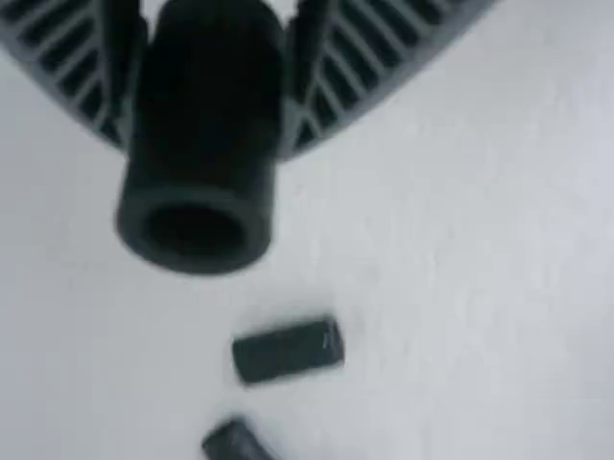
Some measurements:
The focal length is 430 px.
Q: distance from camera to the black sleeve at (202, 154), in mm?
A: Looks like 58 millimeters.
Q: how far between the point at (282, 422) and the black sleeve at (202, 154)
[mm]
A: They're about 222 millimeters apart.
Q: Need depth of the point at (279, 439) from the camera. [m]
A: The camera is 0.242 meters from the point at (279, 439).
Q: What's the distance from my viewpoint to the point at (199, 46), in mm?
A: That's 63 millimeters.
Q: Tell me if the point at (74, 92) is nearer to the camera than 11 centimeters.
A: Yes.
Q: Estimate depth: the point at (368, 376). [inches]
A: Depth: 10.1 inches.
